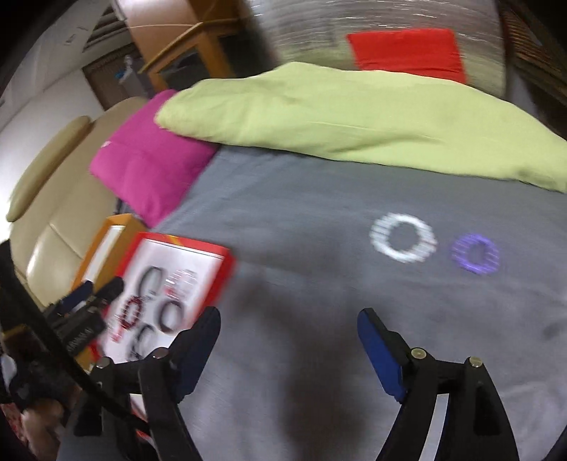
### Which is further into the scene, pixel x=162, y=249 or pixel x=374, y=357?
a: pixel x=162, y=249
b: pixel x=374, y=357
a

### Which is further into the scene, pixel x=231, y=143 or pixel x=453, y=185?
a: pixel x=231, y=143
b: pixel x=453, y=185
a

### Which is further into the scene, pixel x=188, y=185 or pixel x=139, y=348?
a: pixel x=188, y=185
b: pixel x=139, y=348
a

